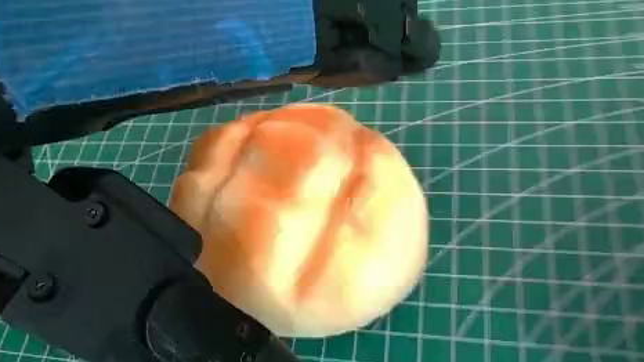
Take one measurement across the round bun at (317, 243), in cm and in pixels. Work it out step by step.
Physical size ≈ 6.9 cm
Edges: (255, 111), (357, 329)
Size in pixels = √((357 − 255)² + (329 − 111)²) = 241 px
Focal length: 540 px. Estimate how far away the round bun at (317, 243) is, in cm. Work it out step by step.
Distance from the camera = focal length × physical size ÷ size in pixels = 540 × 6.9 ÷ 241 = 15.5 cm
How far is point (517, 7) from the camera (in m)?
0.22
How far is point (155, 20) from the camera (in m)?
0.06
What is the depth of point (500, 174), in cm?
18.4
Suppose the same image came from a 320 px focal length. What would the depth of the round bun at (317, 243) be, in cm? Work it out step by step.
Distance from the camera = focal length × physical size ÷ size in pixels = 320 × 6.9 ÷ 241 = 9.2 cm
